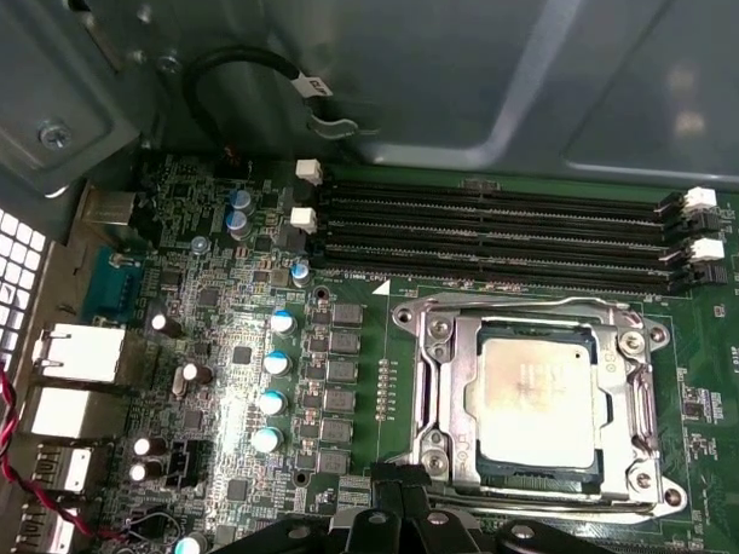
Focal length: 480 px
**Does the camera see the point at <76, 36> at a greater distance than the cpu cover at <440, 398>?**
Nope.

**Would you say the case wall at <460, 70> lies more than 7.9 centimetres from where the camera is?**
Yep.

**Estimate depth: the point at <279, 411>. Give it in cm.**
16.4 centimetres.

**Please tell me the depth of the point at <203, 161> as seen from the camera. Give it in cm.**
20.0 centimetres.

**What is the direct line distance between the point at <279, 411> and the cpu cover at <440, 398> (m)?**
0.056 metres.

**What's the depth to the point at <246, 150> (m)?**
0.198 metres.

